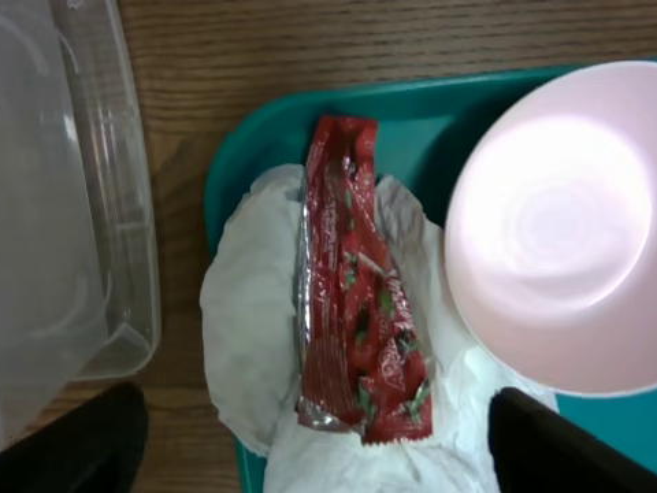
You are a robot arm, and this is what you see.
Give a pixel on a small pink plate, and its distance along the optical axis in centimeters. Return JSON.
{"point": [600, 218], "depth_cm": 19.7}
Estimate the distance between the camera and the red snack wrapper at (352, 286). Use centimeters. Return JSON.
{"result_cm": 19.0}
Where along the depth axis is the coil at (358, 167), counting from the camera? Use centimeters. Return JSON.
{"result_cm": null}
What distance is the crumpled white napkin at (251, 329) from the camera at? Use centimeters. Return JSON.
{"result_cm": 19.2}
